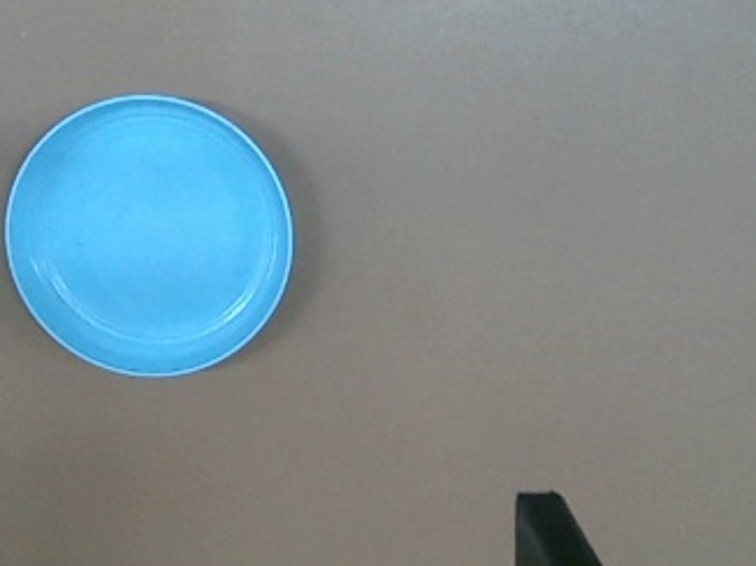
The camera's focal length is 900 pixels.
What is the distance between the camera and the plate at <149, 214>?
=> 62.6 centimetres
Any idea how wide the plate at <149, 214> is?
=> 19.5 centimetres
